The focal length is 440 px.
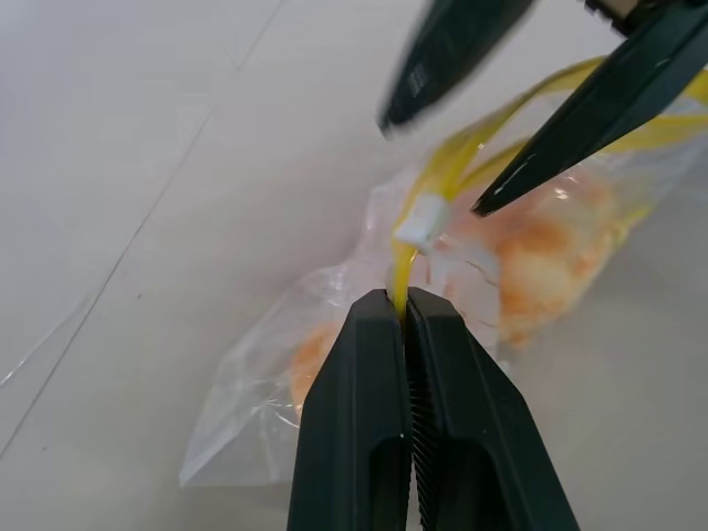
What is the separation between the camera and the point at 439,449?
0.198 ft

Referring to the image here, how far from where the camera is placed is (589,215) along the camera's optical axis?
15.6 cm

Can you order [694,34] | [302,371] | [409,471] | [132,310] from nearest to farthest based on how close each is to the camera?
1. [409,471]
2. [694,34]
3. [302,371]
4. [132,310]

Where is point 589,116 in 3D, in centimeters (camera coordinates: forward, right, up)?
(9.7, 5.3, 3.4)

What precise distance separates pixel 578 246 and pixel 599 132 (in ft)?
0.20

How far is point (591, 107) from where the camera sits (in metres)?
0.10

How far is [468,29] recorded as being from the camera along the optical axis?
0.319ft

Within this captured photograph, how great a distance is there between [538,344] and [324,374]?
0.359 ft

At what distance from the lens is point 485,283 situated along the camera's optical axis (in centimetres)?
14.3

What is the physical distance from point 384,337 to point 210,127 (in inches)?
8.60

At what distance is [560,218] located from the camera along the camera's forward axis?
15.3cm

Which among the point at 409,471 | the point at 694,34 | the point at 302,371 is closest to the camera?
the point at 409,471

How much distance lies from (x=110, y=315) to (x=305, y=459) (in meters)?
0.18

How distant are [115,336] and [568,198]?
202mm

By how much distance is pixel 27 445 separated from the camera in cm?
17.9

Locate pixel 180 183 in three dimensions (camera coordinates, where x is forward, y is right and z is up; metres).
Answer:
(0.235, -0.093, 0.047)

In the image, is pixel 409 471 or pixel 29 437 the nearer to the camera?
pixel 409 471

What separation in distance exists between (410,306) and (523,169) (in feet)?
0.15

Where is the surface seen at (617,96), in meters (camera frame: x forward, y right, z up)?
(0.094, 0.058, 0.038)

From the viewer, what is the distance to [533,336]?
152 millimetres

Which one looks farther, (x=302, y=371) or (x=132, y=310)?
(x=132, y=310)

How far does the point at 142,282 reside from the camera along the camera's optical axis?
0.21 m
